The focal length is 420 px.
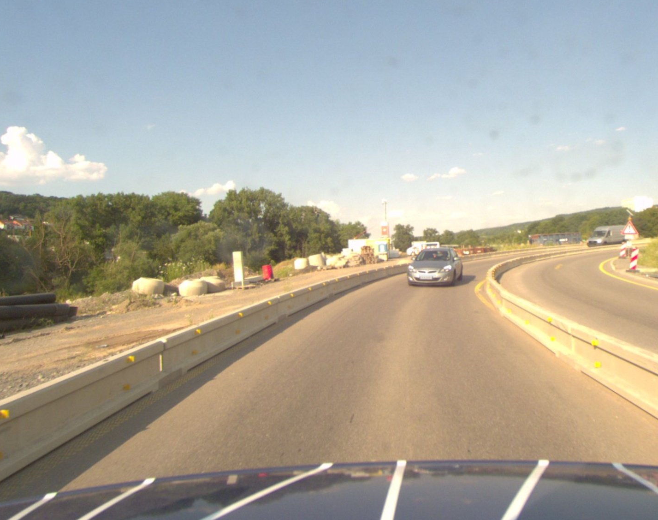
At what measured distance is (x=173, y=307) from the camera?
1734 centimetres

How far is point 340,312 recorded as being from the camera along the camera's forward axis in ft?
35.2

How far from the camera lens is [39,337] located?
44.1 feet

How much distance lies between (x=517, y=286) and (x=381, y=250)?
36714 mm

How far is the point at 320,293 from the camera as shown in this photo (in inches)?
484

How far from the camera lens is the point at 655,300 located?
34.2 feet

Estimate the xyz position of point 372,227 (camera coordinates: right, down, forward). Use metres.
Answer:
(6.93, -4.80, 60.93)

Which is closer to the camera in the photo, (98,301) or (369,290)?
(369,290)

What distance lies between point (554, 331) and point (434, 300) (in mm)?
7013

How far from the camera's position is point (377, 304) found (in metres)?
11.8

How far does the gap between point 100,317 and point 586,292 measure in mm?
16999

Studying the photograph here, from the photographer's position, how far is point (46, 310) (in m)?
14.9

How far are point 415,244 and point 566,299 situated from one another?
57.8m

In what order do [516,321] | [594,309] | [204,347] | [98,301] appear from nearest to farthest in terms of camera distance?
[204,347] < [516,321] < [594,309] < [98,301]

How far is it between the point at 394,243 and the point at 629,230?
3501 centimetres

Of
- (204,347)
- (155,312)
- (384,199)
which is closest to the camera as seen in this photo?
(204,347)

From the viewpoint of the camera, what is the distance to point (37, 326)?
14480mm

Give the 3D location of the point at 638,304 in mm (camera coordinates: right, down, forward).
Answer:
(8282, 1186, 9914)

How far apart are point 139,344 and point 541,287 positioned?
1308 cm

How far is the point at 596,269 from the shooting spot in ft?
69.1

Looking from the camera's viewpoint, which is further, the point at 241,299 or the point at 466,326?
the point at 241,299

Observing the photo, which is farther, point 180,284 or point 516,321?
point 180,284

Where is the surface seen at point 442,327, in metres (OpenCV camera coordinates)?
(2.37, 1.37, 8.27)
